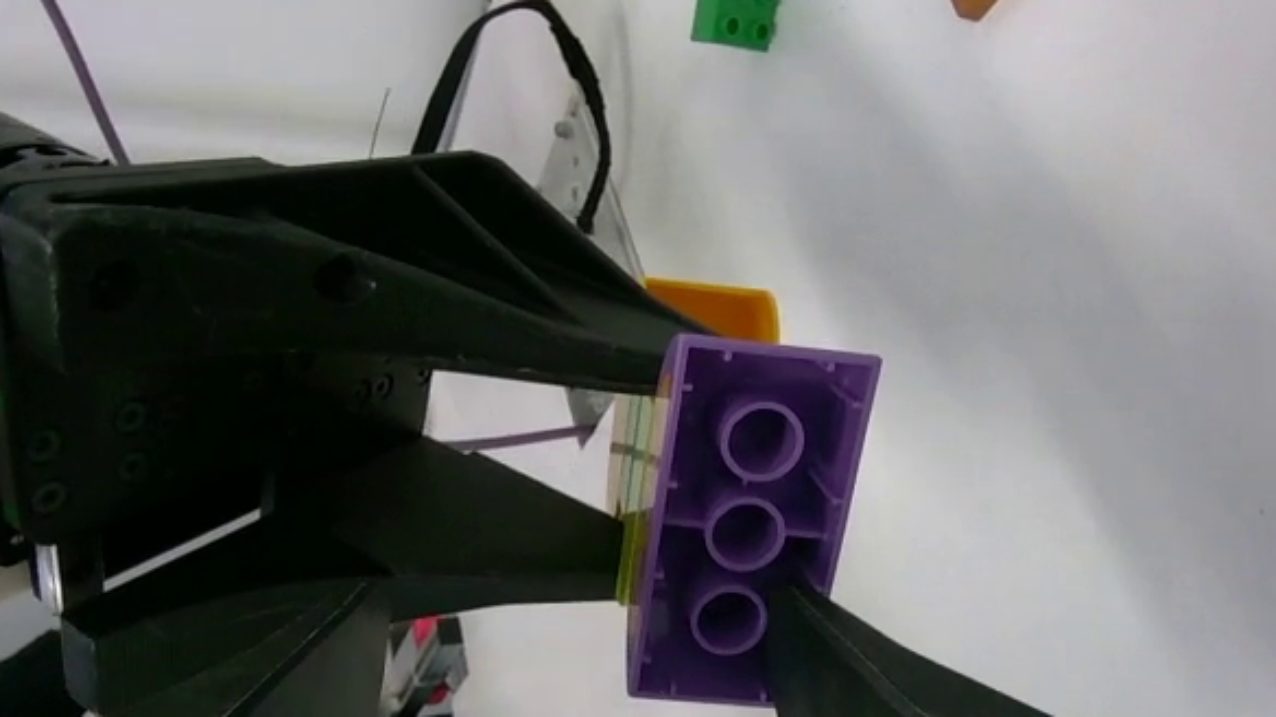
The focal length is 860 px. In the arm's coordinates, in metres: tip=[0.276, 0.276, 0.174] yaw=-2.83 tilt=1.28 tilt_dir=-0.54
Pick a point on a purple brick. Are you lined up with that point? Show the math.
Purple brick: pixel (763, 420)
Where the gripper would land if it went straight down: (1221, 538)
Error right in the image: about 0.022 m (measured in the arm's xy plane; from this camera angle, the point appears left of the landing spot)
Error up in the image: about 0.031 m
Image right, in the arm's axes = (cos(yaw), sin(yaw)) = (cos(-2.83), sin(-2.83)) = (-0.952, -0.307)
Image up, in the arm's axes = (-sin(yaw), cos(yaw)) = (0.307, -0.952)
Move = error right * image right + error up * image up = 0.022 * (-0.952, -0.307) + 0.031 * (0.307, -0.952) = (-0.011, -0.036) m
New position = tip + move = (0.276, 0.276) + (-0.011, -0.036) = (0.265, 0.240) m
Length of the move = sqrt((-0.011)^2 + (-0.036)^2) = 0.038 m
Lined up (within 0.02 m)? 0.038 >= 0.02, so no
